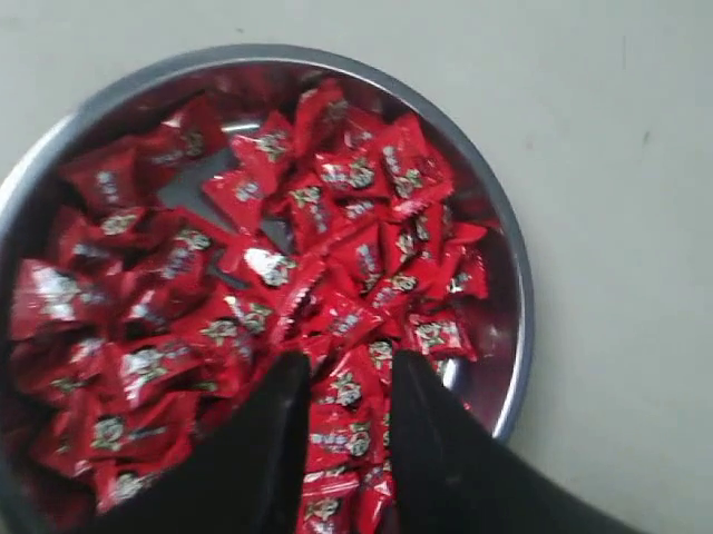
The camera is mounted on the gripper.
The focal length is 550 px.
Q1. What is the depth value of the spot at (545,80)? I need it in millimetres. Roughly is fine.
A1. 325 millimeters

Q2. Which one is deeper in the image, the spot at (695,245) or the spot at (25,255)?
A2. the spot at (695,245)

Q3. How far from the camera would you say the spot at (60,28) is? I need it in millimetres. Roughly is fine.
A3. 252 millimeters

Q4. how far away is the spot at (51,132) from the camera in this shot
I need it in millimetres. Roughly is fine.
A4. 210 millimeters

